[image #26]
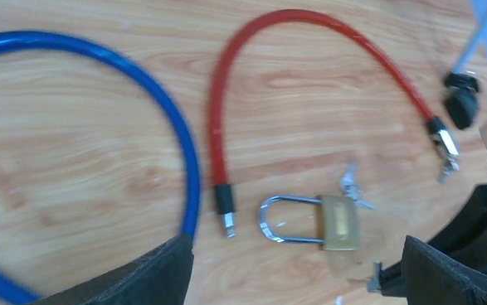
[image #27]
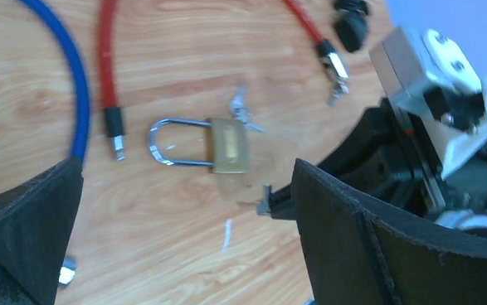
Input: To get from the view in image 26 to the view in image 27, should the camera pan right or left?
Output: right
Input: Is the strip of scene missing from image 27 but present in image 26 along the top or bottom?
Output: top
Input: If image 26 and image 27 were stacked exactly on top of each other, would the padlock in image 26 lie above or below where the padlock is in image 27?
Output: below
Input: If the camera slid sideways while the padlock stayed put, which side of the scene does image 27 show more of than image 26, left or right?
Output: right
